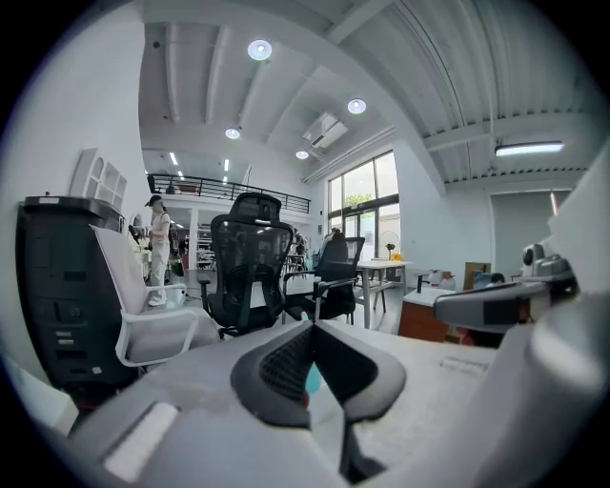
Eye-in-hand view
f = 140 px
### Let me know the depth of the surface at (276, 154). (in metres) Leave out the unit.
5.7

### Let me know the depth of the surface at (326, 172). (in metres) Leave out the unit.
5.6

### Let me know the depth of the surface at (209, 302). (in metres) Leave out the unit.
0.8

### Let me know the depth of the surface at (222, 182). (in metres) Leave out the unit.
5.0

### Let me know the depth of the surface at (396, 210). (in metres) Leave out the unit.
3.7

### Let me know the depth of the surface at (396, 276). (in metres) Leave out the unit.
3.4

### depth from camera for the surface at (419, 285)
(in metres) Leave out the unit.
1.1

